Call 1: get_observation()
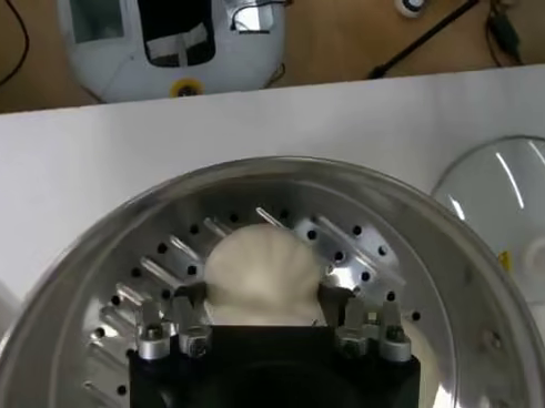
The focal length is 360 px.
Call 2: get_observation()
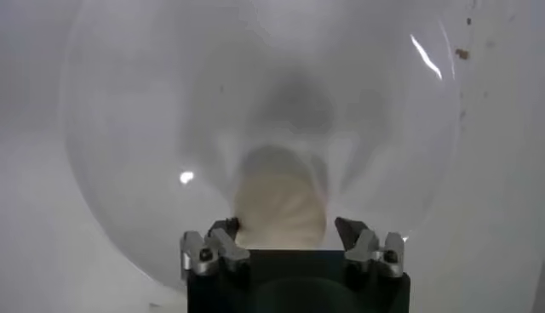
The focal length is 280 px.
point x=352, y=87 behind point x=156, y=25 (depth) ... 4.2 cm
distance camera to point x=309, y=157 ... 25.3 cm
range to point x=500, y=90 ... 27.5 cm
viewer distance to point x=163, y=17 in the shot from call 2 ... 20.7 cm
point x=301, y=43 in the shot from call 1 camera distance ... 116.7 cm
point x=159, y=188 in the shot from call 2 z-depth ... 23.4 cm
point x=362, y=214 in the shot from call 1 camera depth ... 26.5 cm
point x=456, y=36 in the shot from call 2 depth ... 25.8 cm
